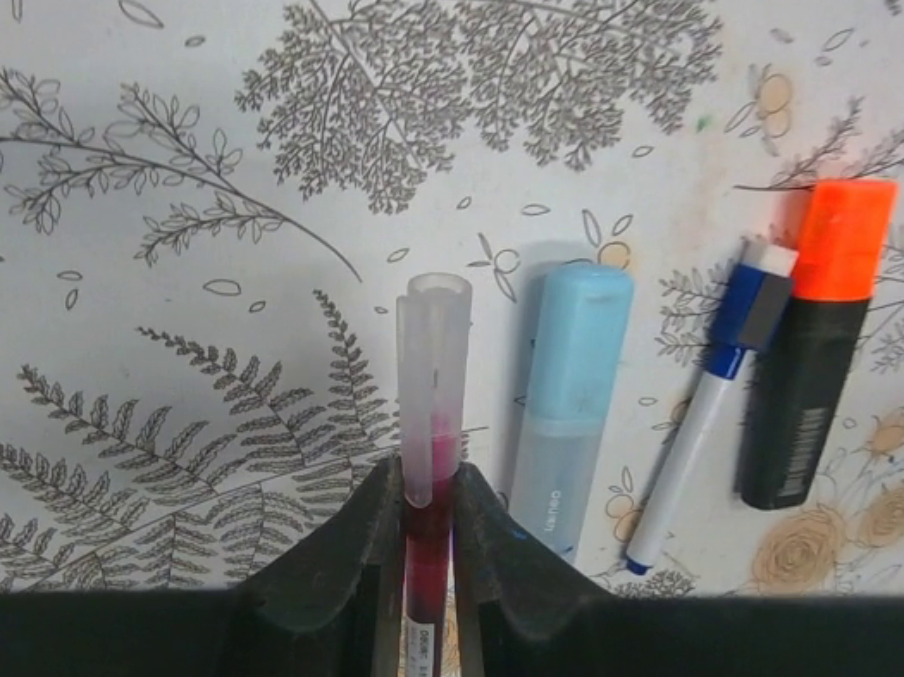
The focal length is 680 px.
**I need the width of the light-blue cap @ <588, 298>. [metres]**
Around 0.02 m across.

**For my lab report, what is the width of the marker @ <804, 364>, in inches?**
Best guess: 1 in.

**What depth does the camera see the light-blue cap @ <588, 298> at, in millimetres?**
It's 169 mm away.

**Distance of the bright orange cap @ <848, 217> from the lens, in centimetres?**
Roughly 18 cm.

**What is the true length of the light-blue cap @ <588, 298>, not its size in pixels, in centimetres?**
Best guess, 4 cm.

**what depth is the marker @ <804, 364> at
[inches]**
Approximately 8 in.

